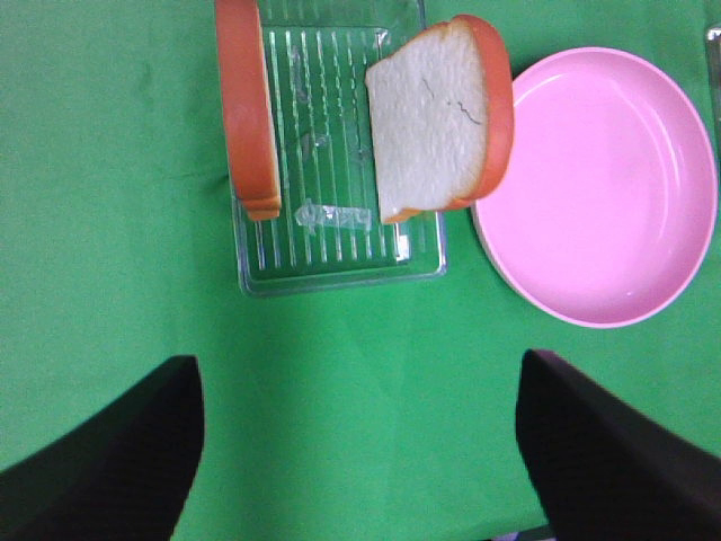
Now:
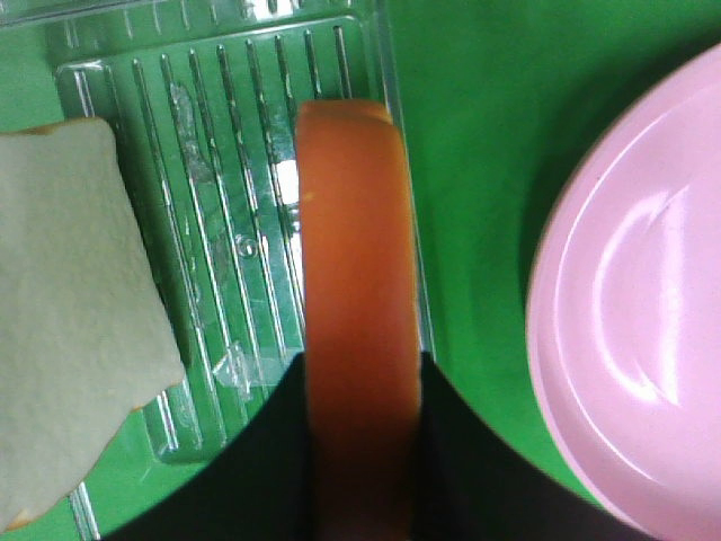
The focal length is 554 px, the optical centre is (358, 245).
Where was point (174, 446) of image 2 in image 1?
[262, 266]
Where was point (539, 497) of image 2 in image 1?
on the gripper
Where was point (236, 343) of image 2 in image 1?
[308, 198]
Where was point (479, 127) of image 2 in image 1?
hidden
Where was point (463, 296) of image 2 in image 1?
hidden
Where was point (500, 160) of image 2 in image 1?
hidden
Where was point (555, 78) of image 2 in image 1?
hidden
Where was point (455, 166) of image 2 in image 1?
hidden
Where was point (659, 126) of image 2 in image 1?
[523, 96]
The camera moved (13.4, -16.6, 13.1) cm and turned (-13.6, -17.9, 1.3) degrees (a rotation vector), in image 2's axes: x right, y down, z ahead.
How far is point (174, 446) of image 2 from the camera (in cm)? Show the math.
In image 1: (262, 266)
Lens distortion: small
With the camera's turn undone = (262, 266) rotated by (13.6, 17.9, -1.3) degrees = (436, 132)
Disparity in y = 132 - 446 = -314 px
Pixels from centre = 132 - 245 = -113 px
Depth = (focal length × move down - pixels from centre × move ahead) / disparity = (554 × (-16.6) - (-113) × 13.1) / (-314) = (-9196.4 - (-1480.3)) / (-314) = -7716.1 / (-314) = 24.6 cm
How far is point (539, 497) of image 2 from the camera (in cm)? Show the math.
In image 1: it moves with the camera, so can't triangulate
Depth ≈ 6.8 cm
